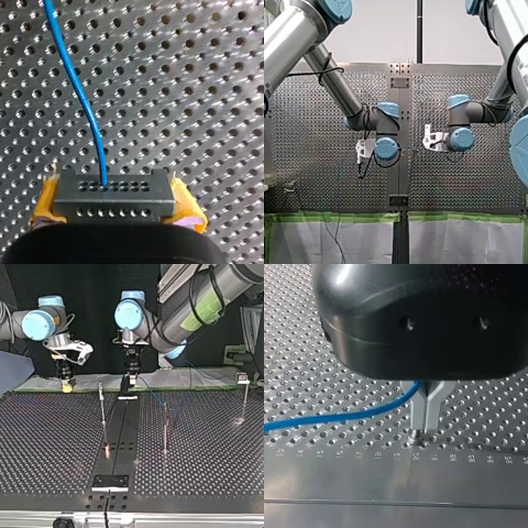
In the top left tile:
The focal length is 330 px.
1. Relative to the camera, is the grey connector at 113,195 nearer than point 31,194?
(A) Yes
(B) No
A
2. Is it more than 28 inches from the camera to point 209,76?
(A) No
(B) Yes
A
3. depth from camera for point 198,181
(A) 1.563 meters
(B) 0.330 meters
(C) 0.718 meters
B
